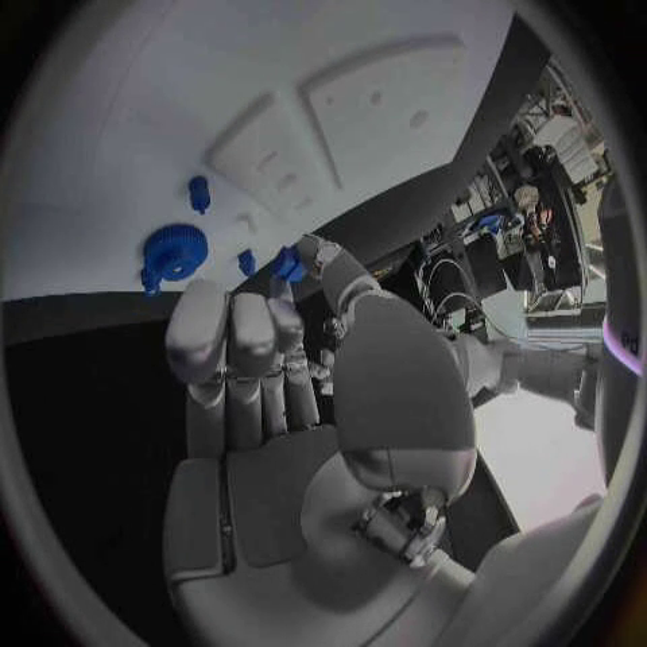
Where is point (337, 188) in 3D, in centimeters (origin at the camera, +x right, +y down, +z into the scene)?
(2.0, -11.2, 16.7)

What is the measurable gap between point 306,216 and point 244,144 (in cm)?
11.8

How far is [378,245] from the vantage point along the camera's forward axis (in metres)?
0.454

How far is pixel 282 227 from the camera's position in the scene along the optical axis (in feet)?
0.651

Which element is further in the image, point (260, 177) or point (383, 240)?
point (383, 240)

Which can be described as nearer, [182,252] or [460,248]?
[182,252]

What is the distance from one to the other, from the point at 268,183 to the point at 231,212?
42 millimetres

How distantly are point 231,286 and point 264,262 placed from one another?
7.2cm

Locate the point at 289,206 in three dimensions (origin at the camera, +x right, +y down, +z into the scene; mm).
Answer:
(-28, -91, 162)

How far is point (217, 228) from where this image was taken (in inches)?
5.76

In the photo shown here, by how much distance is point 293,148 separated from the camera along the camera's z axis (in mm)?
102

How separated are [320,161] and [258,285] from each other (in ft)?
0.850

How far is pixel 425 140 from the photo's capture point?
0.125 meters

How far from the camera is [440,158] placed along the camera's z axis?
15.5 cm

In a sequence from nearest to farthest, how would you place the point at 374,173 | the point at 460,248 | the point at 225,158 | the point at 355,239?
the point at 225,158, the point at 374,173, the point at 355,239, the point at 460,248

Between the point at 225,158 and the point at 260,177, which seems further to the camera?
the point at 260,177

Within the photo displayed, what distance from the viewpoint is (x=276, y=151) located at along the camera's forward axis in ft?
0.321

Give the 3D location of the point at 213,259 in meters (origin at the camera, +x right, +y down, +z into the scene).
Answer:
(-0.122, -0.060, 0.187)

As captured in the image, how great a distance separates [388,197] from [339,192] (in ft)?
0.336

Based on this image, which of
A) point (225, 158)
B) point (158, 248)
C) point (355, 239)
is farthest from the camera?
point (355, 239)

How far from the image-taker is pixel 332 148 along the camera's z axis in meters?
0.114

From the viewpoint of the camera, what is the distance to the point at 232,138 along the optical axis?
75mm
